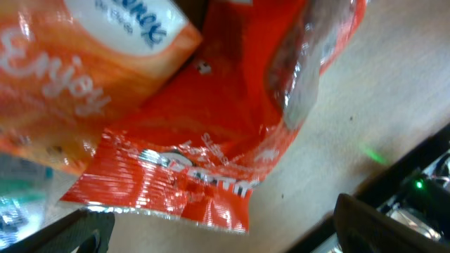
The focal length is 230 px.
- my fingertips and the orange pack at [186, 155]: how far apart?
[a] 14.5 cm [b] 4.8 cm [c] 2.8 cm [d] 8.4 cm
- c
